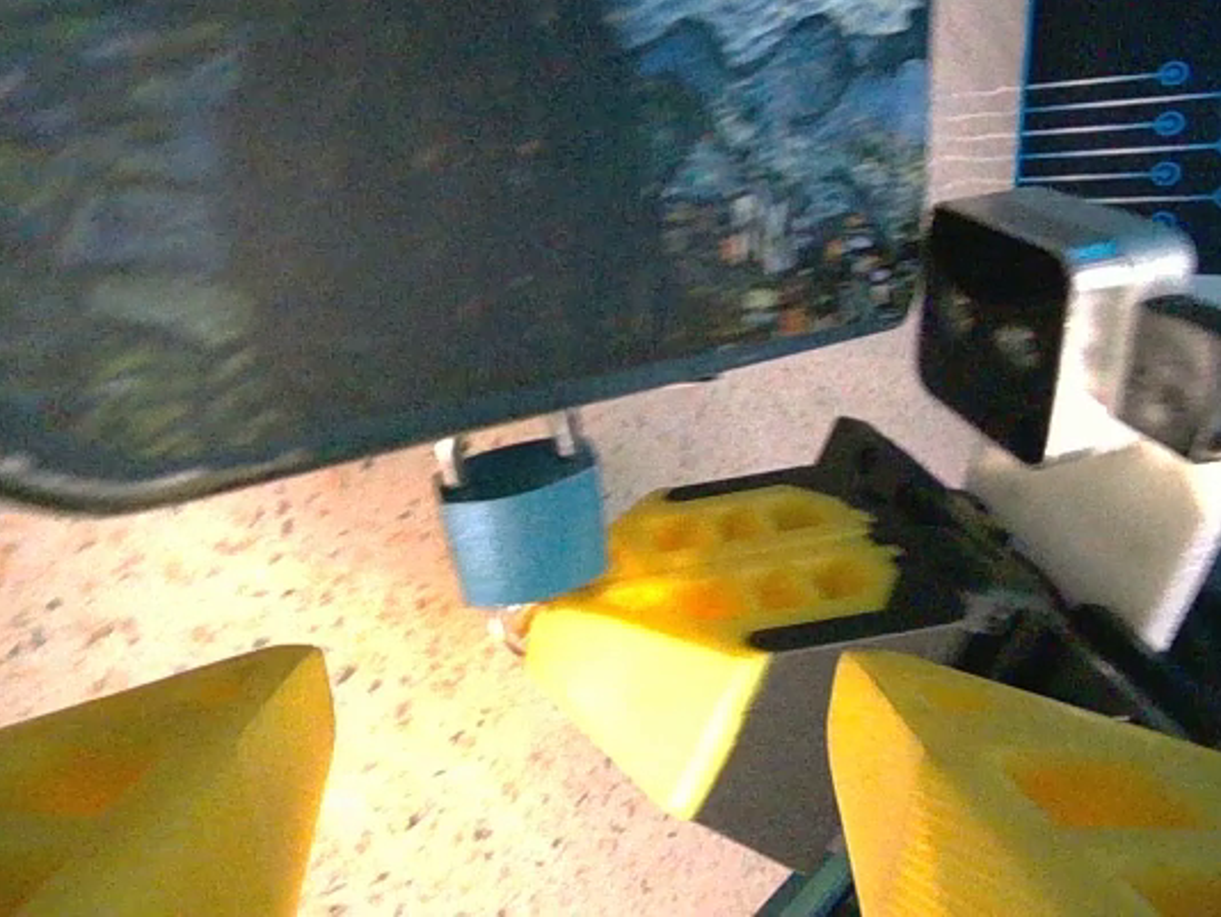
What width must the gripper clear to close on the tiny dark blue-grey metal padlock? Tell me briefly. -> Somewhere near 2.4 cm.
